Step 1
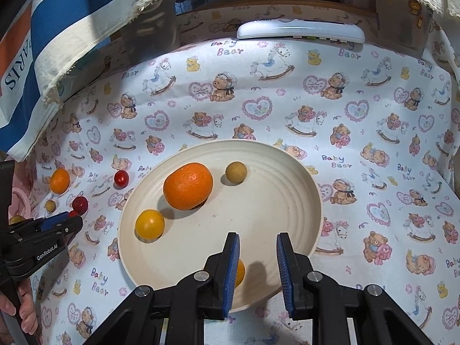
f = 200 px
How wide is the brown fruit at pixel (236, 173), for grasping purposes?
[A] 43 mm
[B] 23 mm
B
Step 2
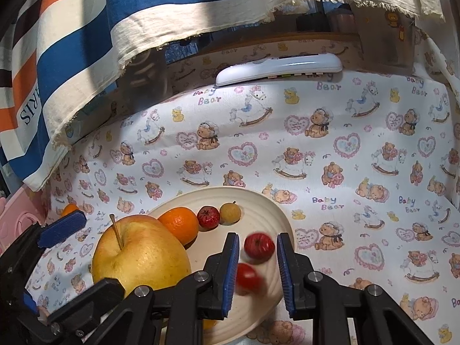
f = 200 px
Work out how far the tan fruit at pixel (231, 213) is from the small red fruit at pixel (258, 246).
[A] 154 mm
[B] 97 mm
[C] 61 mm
C
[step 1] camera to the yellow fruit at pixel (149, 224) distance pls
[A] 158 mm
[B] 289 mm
A
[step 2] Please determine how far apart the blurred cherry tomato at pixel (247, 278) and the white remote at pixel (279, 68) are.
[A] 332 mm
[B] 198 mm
B
